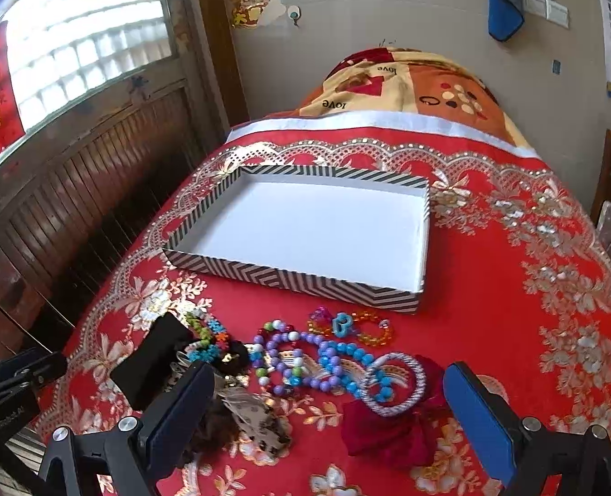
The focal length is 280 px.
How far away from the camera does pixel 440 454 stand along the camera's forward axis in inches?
6.23

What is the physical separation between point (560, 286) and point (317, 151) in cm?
46.3

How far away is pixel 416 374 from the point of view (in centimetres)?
19.9

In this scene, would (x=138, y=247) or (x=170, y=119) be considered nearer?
(x=138, y=247)

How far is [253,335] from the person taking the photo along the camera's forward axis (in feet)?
0.893

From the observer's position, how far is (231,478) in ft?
0.552

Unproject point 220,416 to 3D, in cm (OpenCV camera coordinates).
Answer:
(-7.6, 14.0, 19.9)

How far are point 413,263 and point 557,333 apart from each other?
0.198 metres

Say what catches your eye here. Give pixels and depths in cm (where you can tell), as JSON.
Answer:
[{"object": "silver bangle", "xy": [397, 387]}, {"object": "dark red bow", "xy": [385, 430], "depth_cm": 16.9}, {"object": "patterned blanket", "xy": [394, 86], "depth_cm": 56.1}, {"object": "shallow striped box", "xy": [295, 276], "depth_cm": 27.9}]

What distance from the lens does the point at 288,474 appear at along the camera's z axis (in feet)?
0.552

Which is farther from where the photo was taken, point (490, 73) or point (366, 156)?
point (490, 73)

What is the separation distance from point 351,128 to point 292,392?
1.600 ft

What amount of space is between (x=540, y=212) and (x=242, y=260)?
0.486 m

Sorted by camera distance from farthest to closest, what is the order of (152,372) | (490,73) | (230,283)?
(490,73) > (230,283) > (152,372)

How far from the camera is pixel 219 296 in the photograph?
0.317 m

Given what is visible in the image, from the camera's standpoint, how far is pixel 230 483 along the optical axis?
165mm

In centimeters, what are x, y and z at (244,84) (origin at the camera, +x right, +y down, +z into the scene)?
(-21.7, -57.3, 83.9)

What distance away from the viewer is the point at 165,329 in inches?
10.31
